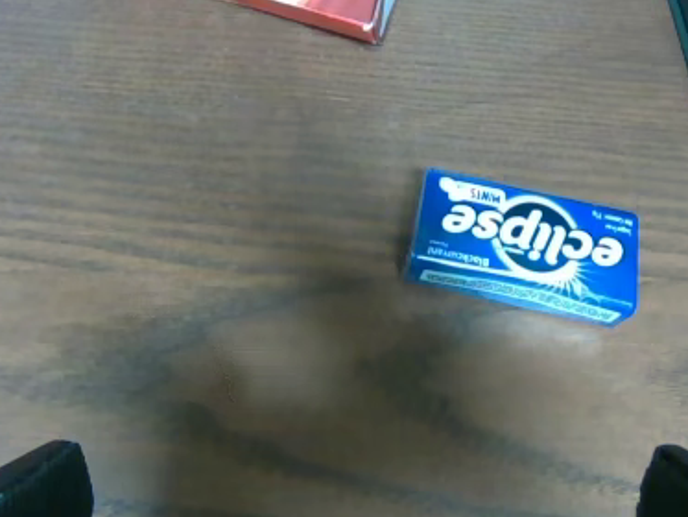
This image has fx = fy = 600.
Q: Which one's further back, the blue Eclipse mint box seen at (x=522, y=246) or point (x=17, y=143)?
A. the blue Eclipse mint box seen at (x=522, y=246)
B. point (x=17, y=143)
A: B
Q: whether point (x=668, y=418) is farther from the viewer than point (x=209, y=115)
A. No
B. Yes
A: A
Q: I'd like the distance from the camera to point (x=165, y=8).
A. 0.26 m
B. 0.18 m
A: A
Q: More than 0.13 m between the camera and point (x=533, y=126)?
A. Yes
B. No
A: A
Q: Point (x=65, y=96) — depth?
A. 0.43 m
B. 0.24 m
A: B
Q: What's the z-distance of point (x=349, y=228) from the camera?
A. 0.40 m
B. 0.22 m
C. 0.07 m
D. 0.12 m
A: B
